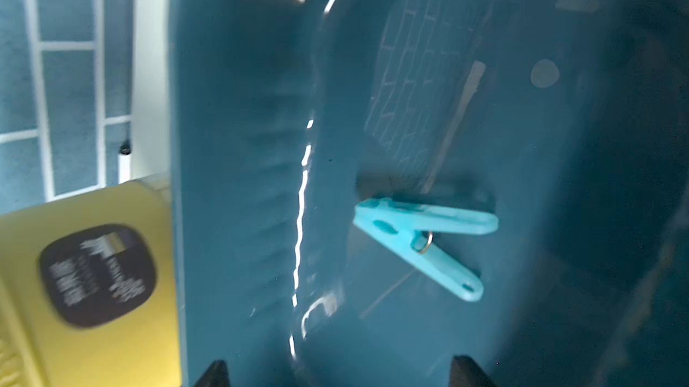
fingers to the teal bin at (234, 107) forward along the gripper's pointing direction: 7.5 cm
fingers to the teal clothespin at (424, 241) forward along the gripper's pointing direction: 5.8 cm
Up/down (gripper camera) from the tool axis to the teal bin at (234, 107): up
lateral move to align with the teal bin at (234, 107): left 3.9 cm
